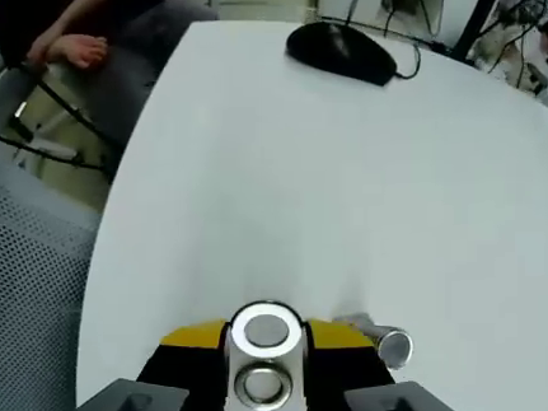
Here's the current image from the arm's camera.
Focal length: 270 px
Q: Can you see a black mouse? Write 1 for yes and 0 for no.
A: 1
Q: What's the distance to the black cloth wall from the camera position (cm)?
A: no black cloth wall visible
